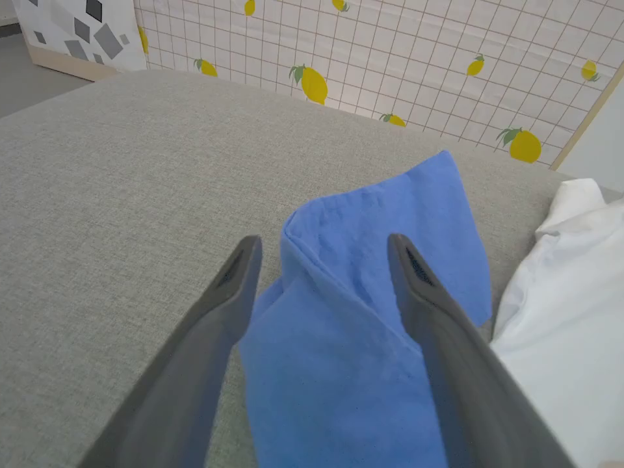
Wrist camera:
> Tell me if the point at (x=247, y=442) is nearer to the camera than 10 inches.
Yes.
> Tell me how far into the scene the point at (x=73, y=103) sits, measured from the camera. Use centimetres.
Looks like 32.7 centimetres.
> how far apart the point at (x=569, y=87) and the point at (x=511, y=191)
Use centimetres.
Around 64.3 centimetres, point to point.
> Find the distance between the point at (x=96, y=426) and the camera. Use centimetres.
I'd say 13.3 centimetres.
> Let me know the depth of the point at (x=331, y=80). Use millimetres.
Estimated at 868 millimetres.
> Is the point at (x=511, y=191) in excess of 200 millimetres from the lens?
Yes.
